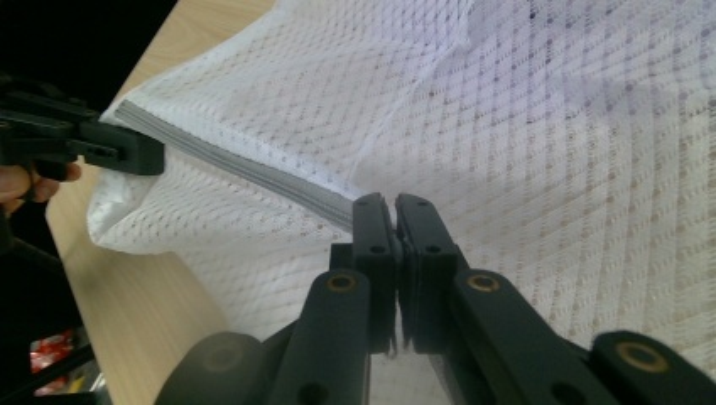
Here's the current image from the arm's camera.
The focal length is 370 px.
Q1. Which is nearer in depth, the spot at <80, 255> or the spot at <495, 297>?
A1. spot at <495, 297>

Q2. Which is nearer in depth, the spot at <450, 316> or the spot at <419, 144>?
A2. spot at <450, 316>

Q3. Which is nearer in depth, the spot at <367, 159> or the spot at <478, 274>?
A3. spot at <478, 274>

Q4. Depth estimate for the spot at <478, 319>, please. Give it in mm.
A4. 58

